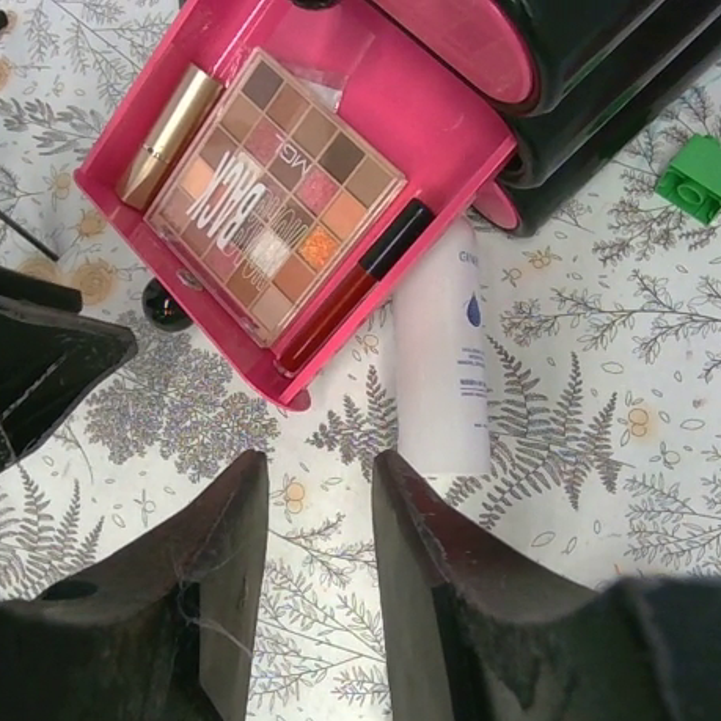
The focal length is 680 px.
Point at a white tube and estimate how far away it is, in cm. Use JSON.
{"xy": [439, 303], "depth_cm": 32.4}
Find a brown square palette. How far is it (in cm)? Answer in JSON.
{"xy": [275, 193], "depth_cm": 32.9}
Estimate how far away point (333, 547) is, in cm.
35.8
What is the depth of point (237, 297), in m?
0.344
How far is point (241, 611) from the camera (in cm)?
10.4
